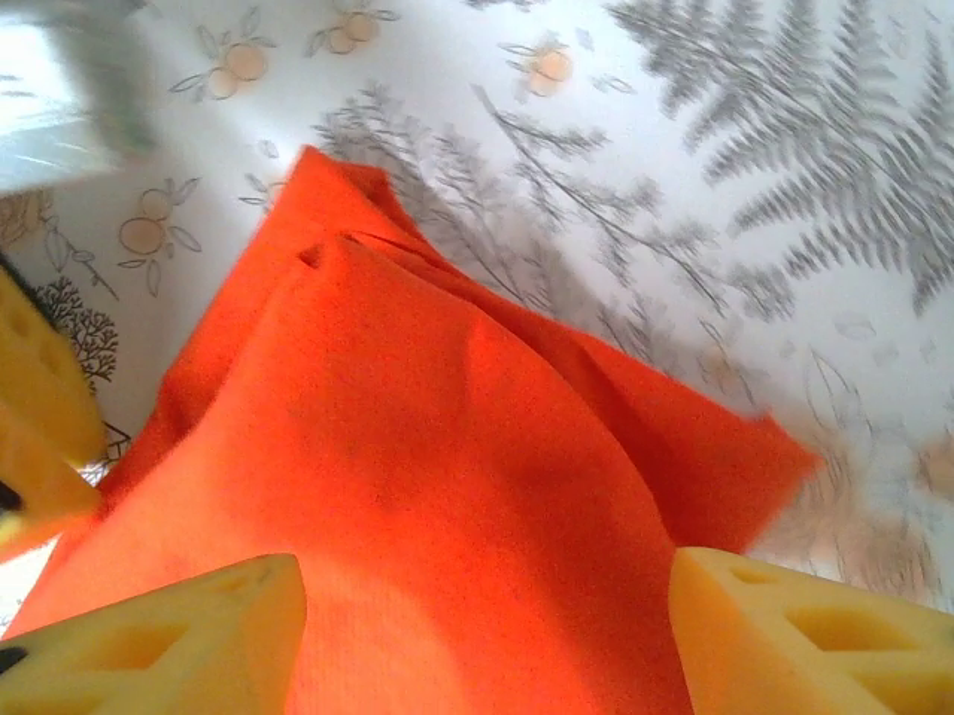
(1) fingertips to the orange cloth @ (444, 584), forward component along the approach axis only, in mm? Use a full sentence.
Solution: The fingertips would come level with the orange cloth @ (444, 584) after a forward move of 30 millimeters.
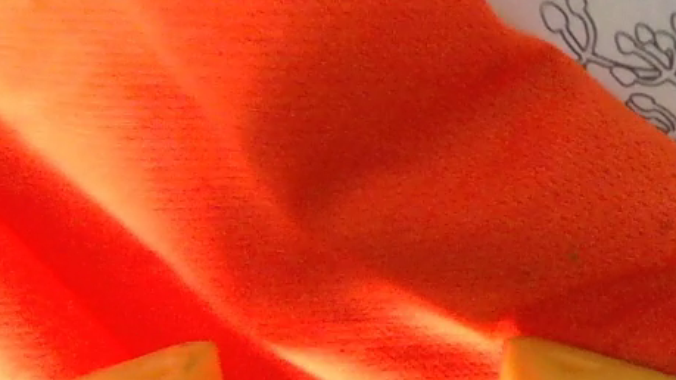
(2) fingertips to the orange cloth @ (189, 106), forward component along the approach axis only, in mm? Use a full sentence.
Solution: The fingertips would come level with the orange cloth @ (189, 106) after a forward move of 24 millimeters.
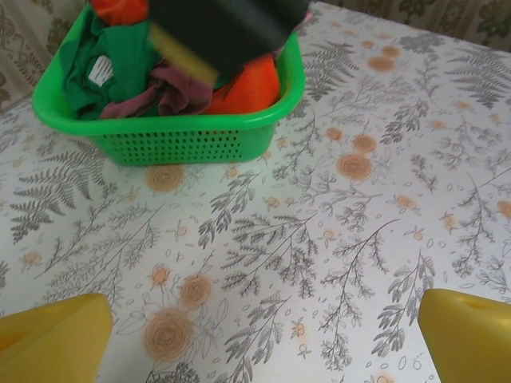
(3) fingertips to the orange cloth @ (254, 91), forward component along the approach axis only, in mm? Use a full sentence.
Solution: The fingertips would come level with the orange cloth @ (254, 91) after a forward move of 247 millimeters.
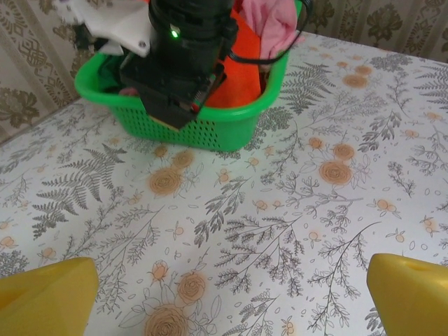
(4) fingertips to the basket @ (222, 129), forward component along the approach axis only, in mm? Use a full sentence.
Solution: The fingertips would come level with the basket @ (222, 129) after a forward move of 241 millimeters.
